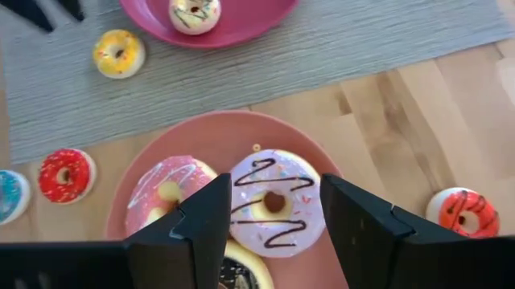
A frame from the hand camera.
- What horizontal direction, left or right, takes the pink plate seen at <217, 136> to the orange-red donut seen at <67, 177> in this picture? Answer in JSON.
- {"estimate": "left"}
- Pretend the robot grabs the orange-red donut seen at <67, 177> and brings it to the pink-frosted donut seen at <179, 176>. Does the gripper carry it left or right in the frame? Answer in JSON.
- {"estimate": "right"}
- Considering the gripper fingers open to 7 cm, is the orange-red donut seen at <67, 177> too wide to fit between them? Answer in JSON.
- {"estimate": false}
